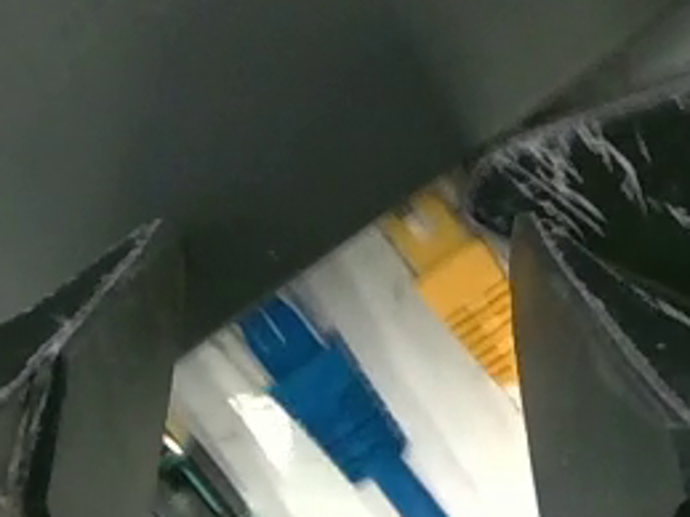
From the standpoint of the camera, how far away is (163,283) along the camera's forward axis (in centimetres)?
13.4

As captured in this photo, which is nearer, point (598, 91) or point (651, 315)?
point (651, 315)

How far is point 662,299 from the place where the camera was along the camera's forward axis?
0.15 metres

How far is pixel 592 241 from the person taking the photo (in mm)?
153

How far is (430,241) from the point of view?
169mm

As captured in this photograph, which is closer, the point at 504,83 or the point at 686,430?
the point at 686,430

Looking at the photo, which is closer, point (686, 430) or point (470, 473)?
point (686, 430)

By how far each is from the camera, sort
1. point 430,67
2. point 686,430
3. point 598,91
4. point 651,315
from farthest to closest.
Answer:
point 598,91 → point 430,67 → point 651,315 → point 686,430

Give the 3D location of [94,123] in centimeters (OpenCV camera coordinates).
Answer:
(-3.7, -2.0, 15.2)

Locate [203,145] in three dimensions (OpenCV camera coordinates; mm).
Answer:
(-21, -17, 152)

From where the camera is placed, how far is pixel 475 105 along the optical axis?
0.489 feet

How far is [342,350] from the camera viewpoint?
0.18m

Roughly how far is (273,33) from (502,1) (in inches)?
1.31

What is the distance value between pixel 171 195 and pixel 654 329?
0.255 feet

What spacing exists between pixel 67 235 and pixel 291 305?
0.04 meters

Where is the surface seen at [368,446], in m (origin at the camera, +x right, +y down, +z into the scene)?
(0.004, 0.030, 0.175)

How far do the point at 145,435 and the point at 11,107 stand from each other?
5.7 cm

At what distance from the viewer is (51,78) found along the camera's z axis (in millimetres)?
151

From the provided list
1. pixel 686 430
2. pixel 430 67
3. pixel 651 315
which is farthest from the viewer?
pixel 430 67

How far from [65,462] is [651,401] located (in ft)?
0.16

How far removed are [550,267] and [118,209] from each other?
0.217ft

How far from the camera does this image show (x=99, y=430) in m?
0.10

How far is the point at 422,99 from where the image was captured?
0.15 meters
